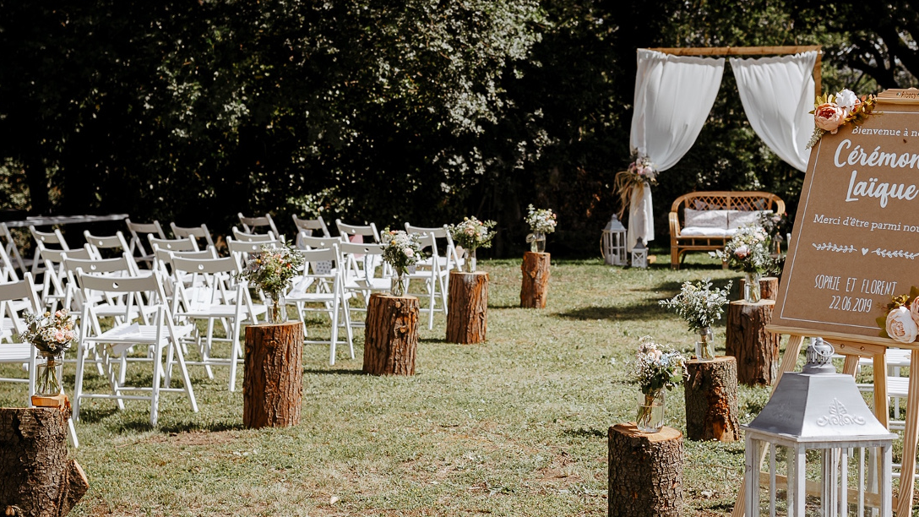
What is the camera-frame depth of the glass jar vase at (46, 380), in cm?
489.1
